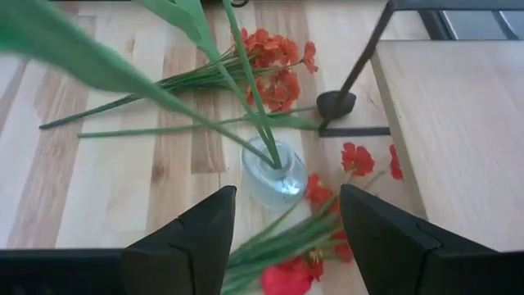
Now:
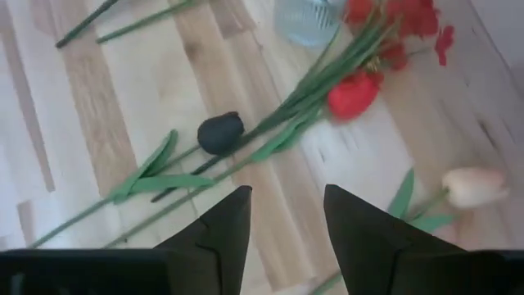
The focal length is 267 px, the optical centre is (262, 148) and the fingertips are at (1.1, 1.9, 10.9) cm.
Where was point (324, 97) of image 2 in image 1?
[260, 271]
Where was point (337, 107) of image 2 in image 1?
[268, 291]
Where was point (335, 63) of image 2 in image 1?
[283, 238]
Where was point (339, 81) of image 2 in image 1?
[276, 264]
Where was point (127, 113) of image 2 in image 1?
[67, 212]
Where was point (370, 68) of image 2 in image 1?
[312, 258]
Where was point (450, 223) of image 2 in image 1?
out of view
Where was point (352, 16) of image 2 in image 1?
[312, 196]
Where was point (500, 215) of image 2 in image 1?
out of view
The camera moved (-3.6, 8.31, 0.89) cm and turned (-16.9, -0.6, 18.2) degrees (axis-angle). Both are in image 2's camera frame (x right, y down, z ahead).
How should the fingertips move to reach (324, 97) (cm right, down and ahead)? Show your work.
In image 1: (260, 271)
Lens distortion: small
With the camera's turn undone = (260, 271) rotated by (16.9, 0.6, -18.2) degrees = (286, 181)
Parallax in y = 181 - 97 = 84 px
Pixels from centre = 181 - 148 = 33 px
Depth = (focal length × move down - pixels from centre × move ahead) / parallax = (267 × 8.31 - 33 × 0.89) / 84 = (2218.77 - 29.37) / 84 = 2189.4 / 84 = 26.1 cm
Right of the camera = (x - centre x) × depth / focal length = (324 - 262) × 26.1 / 267 = 6.1 cm
Down from the camera = (y - centre y) × depth / focal length = (97 - 148) × 26.1 / 267 = -5.0 cm
Offset = (right, down, depth) - fingertips = (6.1, -5.0, 26.1) - (1.1, 1.9, 10.9) = (5.0, -6.9, 15.2) cm
Between the fingers? no
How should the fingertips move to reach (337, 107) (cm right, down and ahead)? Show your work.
In image 1: (268, 291)
Lens distortion: small
With the camera's turn undone = (268, 291) rotated by (16.9, 0.6, -18.2) degrees = (298, 194)
Parallax in y = 194 - 107 = 87 px
Pixels from centre = 194 - 148 = 46 px
Depth = (focal length × move down - pixels from centre × move ahead) / parallax = (267 × 8.31 - 46 × 0.89) / 87 = (2218.77 - 40.94) / 87 = 2177.83 / 87 = 25.0 cm
Right of the camera = (x - centre x) × depth / focal length = (337 - 262) × 25.0 / 267 = 7.0 cm
Down from the camera = (y - centre y) × depth / focal length = (107 - 148) × 25.0 / 267 = -3.8 cm
Offset = (right, down, depth) - fingertips = (7.0, -3.8, 25.0) - (1.1, 1.9, 10.9) = (5.9, -5.7, 14.1) cm
Between the fingers? no
